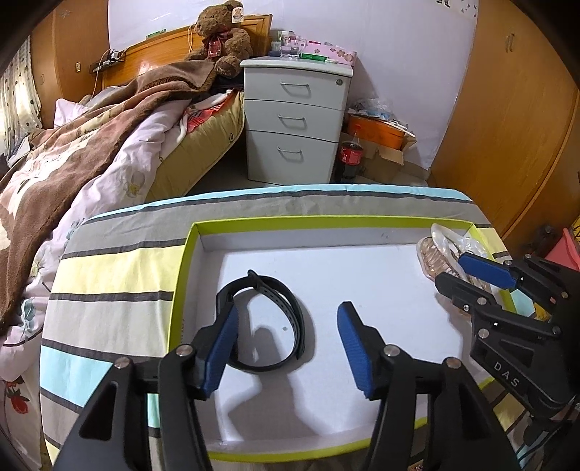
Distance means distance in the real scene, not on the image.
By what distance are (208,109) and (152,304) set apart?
30.20 inches

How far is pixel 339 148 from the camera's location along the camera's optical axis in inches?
36.32

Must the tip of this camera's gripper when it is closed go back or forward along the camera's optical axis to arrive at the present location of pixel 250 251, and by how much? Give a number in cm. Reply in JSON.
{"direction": "forward", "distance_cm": 4.8}

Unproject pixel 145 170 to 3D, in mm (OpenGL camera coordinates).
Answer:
(-313, 174, -399)

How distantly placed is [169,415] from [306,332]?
0.109 meters

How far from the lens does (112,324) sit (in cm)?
13.0

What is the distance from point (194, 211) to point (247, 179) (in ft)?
2.930

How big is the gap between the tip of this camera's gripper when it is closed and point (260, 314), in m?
0.027

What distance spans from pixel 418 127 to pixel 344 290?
4.291 ft

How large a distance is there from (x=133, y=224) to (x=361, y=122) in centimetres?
102.9

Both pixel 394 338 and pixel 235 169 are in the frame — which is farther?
pixel 235 169

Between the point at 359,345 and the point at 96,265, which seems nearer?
the point at 359,345

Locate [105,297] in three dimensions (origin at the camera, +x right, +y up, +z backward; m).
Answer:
(-0.156, -0.041, -0.142)

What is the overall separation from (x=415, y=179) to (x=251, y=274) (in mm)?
1414

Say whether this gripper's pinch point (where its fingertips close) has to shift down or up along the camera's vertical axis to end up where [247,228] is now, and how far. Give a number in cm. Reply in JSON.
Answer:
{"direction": "up", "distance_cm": 5.0}

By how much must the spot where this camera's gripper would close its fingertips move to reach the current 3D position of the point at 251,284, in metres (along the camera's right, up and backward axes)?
(-0.023, 0.011, -0.016)

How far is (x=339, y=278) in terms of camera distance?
169 mm

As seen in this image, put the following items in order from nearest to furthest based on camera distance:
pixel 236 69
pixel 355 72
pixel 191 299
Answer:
1. pixel 191 299
2. pixel 236 69
3. pixel 355 72

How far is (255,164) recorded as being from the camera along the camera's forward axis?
955 mm

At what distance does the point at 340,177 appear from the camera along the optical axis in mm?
1014

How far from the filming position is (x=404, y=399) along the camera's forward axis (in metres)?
0.050

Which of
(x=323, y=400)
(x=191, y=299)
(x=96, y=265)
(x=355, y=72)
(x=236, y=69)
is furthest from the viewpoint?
(x=355, y=72)

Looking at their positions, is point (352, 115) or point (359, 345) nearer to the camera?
point (359, 345)

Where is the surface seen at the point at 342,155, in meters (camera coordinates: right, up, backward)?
(0.248, 0.424, -0.921)

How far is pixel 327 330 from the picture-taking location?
0.471 feet

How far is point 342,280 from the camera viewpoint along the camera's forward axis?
6.61 inches

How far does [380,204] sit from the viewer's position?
227 mm
